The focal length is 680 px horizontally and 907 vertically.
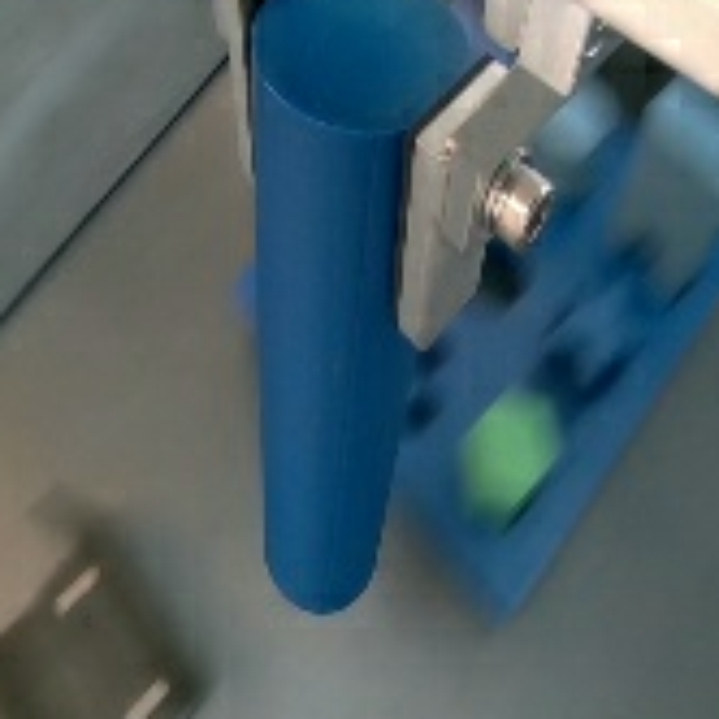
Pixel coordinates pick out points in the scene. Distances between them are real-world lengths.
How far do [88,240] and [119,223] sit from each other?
0.085ft

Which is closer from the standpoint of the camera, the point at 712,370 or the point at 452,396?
the point at 452,396

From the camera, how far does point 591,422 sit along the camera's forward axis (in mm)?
401

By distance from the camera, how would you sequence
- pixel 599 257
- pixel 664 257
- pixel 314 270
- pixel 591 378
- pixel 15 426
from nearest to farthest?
pixel 314 270 → pixel 591 378 → pixel 664 257 → pixel 599 257 → pixel 15 426

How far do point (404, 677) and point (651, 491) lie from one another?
7.02 inches

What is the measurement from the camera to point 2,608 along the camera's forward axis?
0.46m

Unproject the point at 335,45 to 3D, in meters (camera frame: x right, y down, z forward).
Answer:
(-0.005, -0.044, 0.126)

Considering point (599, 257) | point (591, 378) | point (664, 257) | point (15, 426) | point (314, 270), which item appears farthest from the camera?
point (15, 426)

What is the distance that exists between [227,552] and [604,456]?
0.24 m

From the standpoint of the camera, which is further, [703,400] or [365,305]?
[703,400]

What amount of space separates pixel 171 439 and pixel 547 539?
25.7cm

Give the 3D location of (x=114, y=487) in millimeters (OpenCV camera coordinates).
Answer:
(-173, 68, 469)

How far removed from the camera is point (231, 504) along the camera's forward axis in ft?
1.50

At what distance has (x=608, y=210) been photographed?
0.43 m

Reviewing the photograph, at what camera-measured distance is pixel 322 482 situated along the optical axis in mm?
178

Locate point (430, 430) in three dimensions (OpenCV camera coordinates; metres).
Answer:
(0.042, 0.032, 0.408)

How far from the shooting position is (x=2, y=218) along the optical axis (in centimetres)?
49.3

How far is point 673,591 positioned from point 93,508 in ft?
1.25

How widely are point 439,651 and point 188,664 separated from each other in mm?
161

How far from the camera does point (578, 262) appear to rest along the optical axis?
0.43m

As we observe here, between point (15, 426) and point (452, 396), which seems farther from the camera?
point (15, 426)

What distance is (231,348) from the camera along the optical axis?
1.596 feet

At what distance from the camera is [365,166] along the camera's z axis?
119mm
